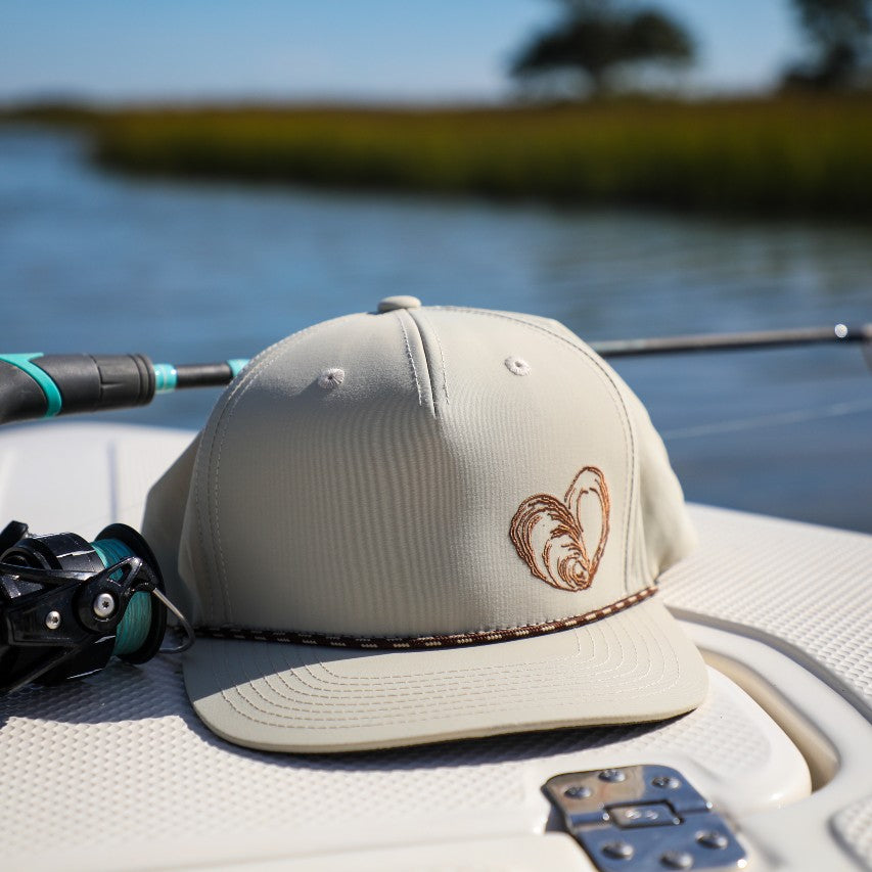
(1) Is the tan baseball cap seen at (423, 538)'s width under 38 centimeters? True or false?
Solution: true
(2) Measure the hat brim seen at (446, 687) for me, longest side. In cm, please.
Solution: 16.9 centimeters
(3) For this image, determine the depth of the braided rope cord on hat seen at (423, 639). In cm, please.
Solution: 66.8 centimeters
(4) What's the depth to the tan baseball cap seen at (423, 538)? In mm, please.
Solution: 672 millimeters
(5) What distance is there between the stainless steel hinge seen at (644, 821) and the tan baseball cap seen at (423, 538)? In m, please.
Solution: 0.132 meters
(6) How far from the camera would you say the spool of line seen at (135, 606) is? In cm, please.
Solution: 67.7 centimeters
